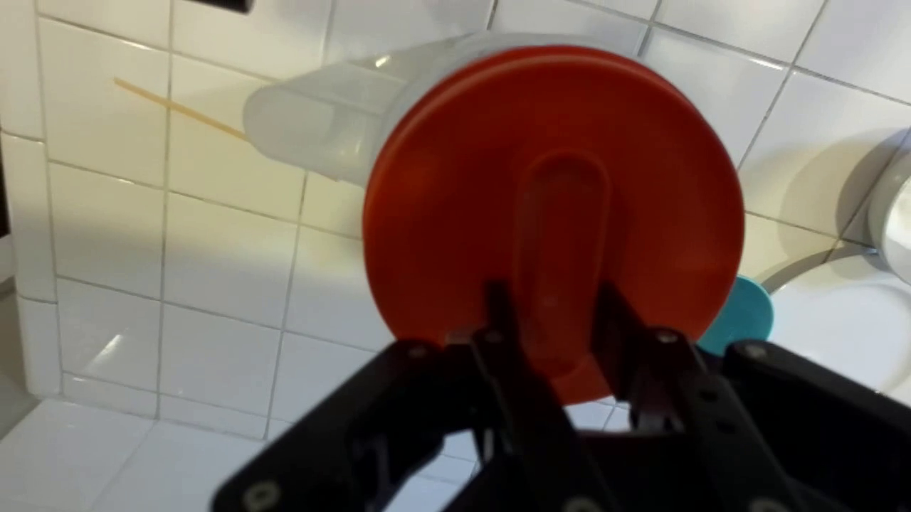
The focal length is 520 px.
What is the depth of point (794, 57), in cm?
37.7
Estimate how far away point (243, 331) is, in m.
0.491
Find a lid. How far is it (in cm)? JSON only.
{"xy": [555, 187], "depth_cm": 14.1}
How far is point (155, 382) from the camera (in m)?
0.521
